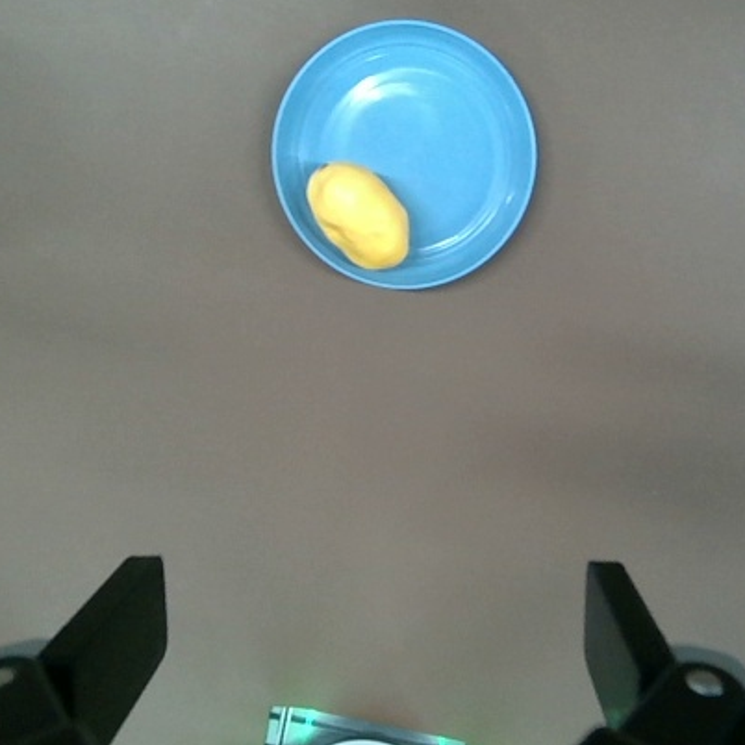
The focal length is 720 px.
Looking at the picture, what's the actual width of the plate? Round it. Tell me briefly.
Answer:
20 centimeters, roughly.
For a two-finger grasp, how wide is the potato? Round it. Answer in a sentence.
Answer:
I'd say 6 centimeters.
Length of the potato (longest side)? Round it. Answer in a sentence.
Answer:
That's around 9 centimeters.
